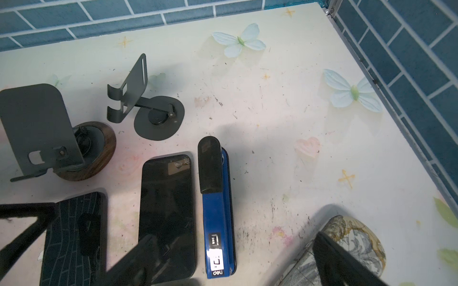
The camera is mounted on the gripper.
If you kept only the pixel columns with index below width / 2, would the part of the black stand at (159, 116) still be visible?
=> yes
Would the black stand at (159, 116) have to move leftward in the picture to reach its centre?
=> no
